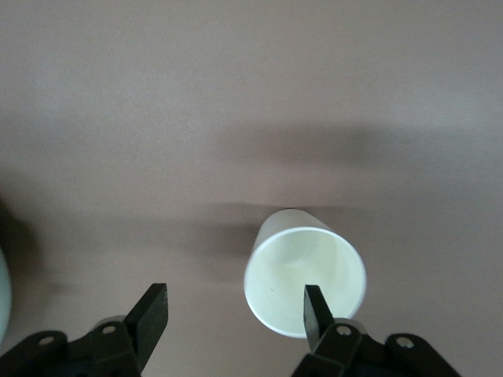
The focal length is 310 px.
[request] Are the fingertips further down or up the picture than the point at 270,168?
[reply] down
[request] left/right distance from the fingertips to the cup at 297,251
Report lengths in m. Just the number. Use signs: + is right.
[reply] 0.049
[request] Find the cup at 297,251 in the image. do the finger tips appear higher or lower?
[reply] lower
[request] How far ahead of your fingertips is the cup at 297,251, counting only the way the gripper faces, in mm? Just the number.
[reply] 109
